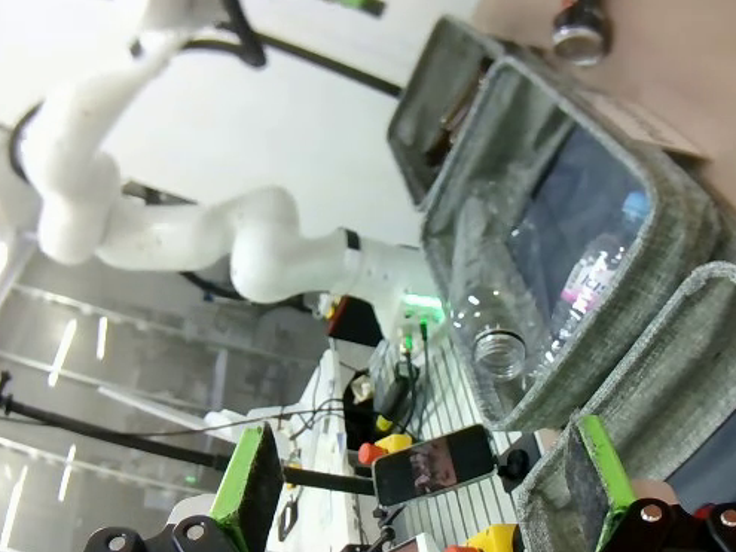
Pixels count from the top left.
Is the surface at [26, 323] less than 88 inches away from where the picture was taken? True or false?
false
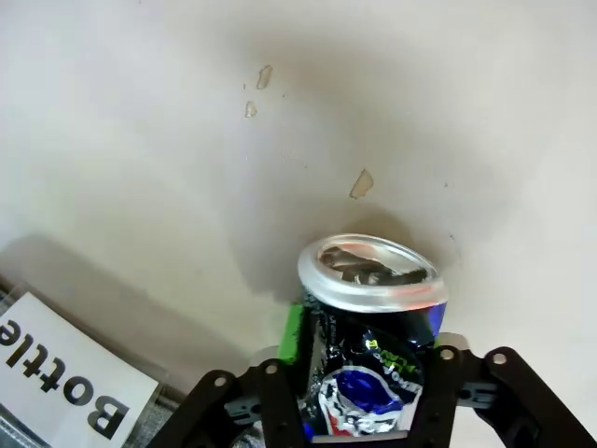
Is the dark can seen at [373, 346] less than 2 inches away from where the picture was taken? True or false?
false
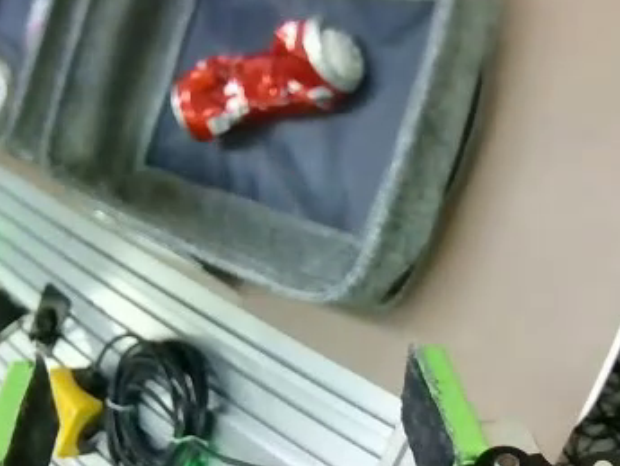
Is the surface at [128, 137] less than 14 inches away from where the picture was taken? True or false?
false
